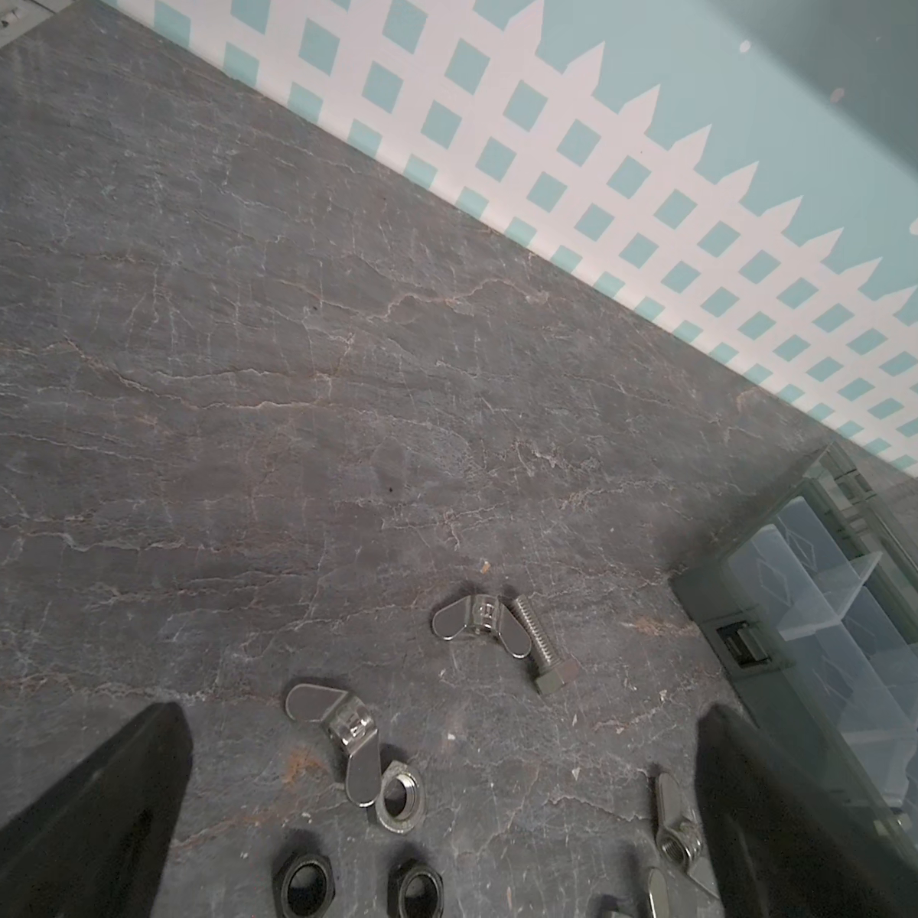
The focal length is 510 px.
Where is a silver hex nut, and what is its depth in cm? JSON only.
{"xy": [397, 795], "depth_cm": 23.3}
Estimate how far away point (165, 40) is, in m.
0.420
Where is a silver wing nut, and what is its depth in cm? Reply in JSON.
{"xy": [343, 734], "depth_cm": 22.2}
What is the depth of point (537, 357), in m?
0.442
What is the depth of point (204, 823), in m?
0.199
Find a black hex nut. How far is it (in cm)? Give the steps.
Pixel: (301, 882)
Edge pixels: (273, 885), (333, 885)
Span in pixels = 333 - 273 = 60 px
True span ≈ 2.3 cm
Distance = focal length · true span / span in pixels = 510 · 2.3 / 60 = 19.6 cm
